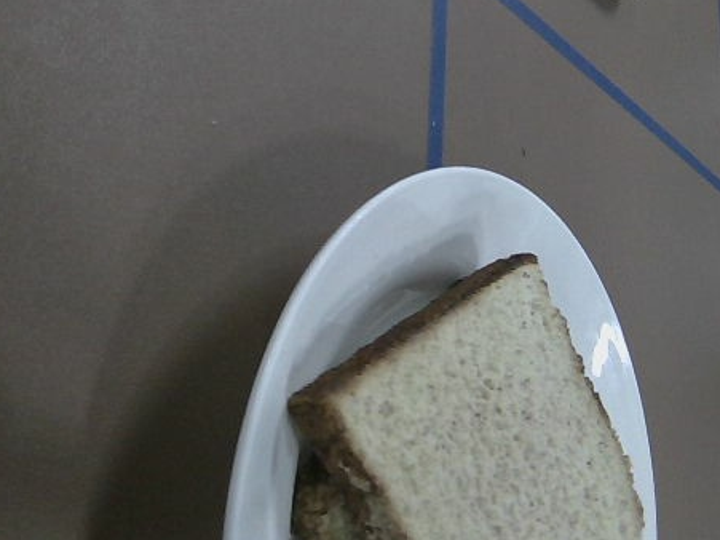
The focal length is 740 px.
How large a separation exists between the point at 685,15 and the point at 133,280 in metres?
0.516

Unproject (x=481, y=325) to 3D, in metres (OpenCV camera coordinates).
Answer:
(0.036, 0.016, 0.224)

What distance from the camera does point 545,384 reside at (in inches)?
9.34

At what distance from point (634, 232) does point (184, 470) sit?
1.070 ft

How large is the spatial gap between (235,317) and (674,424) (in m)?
0.332

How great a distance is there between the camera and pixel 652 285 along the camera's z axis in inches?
17.62

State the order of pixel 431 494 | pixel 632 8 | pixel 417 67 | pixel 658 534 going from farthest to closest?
pixel 632 8 > pixel 658 534 > pixel 417 67 > pixel 431 494

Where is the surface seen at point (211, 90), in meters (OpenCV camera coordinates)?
(-0.044, -0.053, 0.215)

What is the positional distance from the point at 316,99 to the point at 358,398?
0.364 feet

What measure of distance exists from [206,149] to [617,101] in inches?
12.16

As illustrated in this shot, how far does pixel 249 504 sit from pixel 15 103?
108 millimetres

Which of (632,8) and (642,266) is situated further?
(632,8)

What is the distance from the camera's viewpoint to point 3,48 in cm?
17.1

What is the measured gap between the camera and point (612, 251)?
410mm

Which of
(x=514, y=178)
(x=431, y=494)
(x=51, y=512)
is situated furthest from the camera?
(x=514, y=178)

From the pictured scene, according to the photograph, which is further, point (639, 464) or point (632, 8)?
point (632, 8)

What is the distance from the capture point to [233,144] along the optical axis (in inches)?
8.62

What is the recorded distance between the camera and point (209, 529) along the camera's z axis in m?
0.198

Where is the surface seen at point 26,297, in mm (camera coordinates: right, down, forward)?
(-77, 6, 168)

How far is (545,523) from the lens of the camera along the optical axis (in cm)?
22.2

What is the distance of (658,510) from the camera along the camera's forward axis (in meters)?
0.416

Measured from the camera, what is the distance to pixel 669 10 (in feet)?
1.745

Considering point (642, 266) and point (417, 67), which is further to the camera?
point (642, 266)
